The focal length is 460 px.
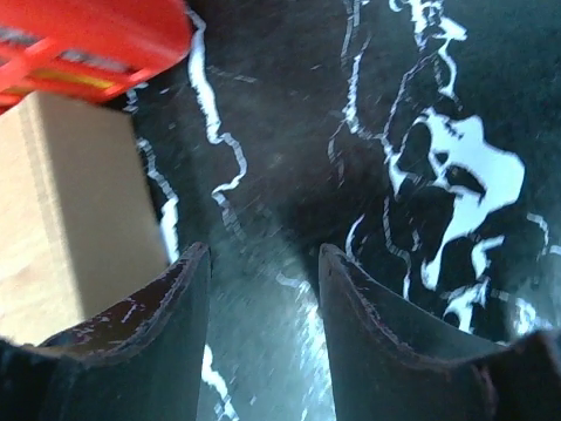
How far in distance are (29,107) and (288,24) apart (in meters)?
0.098

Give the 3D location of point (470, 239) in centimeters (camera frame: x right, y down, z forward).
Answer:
(6.1, 0.9, 14.9)

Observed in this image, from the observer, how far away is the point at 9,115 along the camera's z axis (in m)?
0.161

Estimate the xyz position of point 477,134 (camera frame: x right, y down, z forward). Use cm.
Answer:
(6.3, -2.4, 14.7)

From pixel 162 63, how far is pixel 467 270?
13.0 centimetres

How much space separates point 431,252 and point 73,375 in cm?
13.1

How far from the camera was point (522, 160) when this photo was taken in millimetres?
142

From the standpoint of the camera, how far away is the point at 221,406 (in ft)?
0.629

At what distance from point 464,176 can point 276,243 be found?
0.235 feet

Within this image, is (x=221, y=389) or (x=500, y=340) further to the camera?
(x=221, y=389)

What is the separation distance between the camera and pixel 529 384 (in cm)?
3.6

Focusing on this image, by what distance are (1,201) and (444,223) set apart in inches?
6.22

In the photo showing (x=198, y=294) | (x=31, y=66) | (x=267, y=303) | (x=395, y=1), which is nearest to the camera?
(x=198, y=294)

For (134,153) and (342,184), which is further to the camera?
(134,153)

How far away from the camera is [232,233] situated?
18.6 cm

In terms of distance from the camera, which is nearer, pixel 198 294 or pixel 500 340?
pixel 198 294

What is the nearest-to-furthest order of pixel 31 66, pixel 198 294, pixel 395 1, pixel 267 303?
pixel 198 294 → pixel 31 66 → pixel 395 1 → pixel 267 303

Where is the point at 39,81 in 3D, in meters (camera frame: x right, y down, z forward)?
(-0.082, -0.044, 0.152)

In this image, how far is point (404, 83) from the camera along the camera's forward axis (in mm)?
156

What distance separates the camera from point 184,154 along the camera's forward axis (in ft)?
0.639

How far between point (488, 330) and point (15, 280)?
0.165m

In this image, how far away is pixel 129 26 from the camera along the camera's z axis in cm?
14.0

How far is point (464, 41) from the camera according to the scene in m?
0.148
